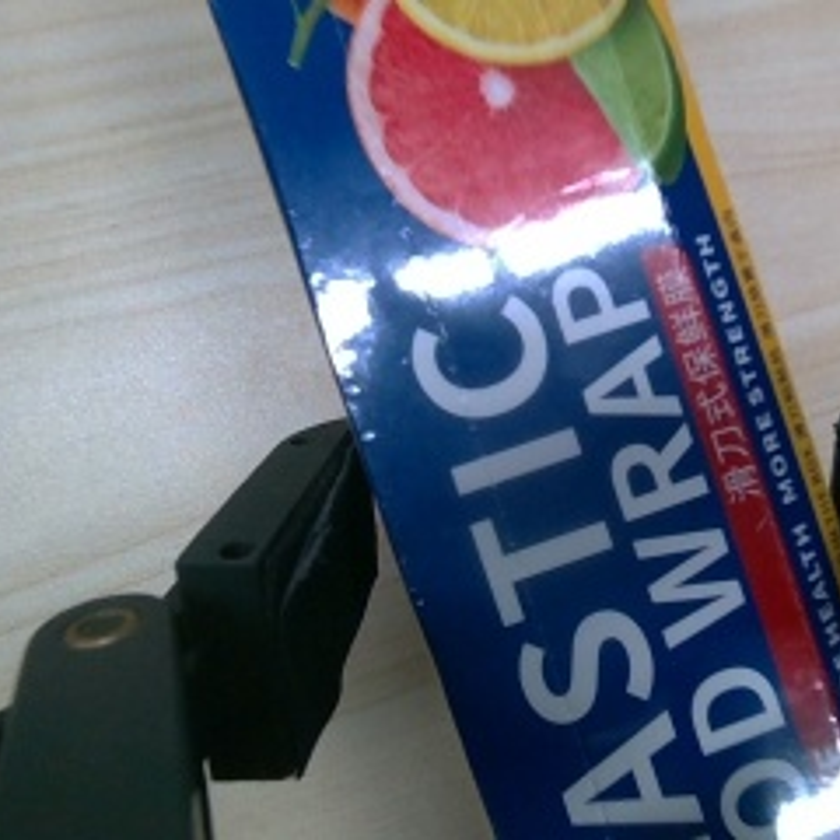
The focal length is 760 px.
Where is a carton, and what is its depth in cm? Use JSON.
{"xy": [547, 323], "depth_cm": 7.8}
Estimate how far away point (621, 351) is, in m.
0.078
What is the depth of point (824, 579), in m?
0.080
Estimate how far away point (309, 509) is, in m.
0.077
